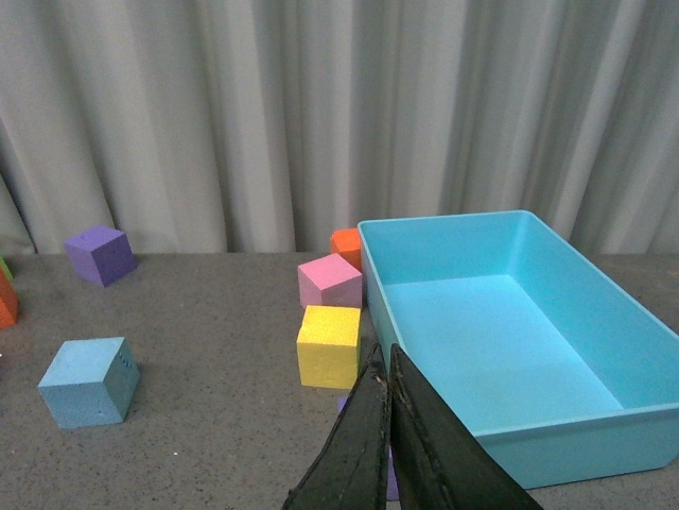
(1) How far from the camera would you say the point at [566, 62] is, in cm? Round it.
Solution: 56 cm
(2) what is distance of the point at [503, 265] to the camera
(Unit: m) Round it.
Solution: 0.61 m
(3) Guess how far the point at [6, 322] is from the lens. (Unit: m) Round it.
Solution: 0.53 m
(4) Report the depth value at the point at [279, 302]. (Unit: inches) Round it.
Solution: 22 in
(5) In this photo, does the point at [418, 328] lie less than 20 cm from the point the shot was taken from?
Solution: nope
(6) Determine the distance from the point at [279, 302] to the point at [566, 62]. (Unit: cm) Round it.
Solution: 50 cm
